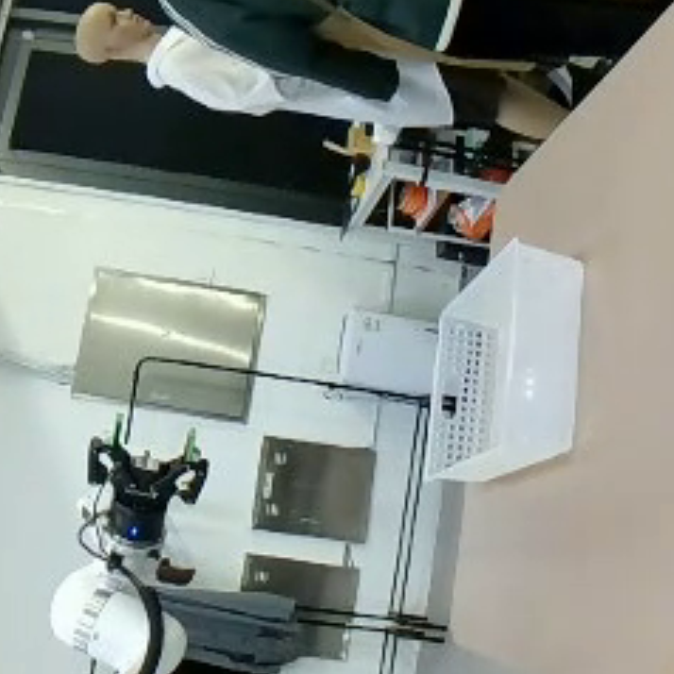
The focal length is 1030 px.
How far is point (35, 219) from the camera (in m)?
4.265
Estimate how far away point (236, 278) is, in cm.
431.6
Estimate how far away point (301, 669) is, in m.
4.099
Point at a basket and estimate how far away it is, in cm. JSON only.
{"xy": [513, 366], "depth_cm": 94.1}
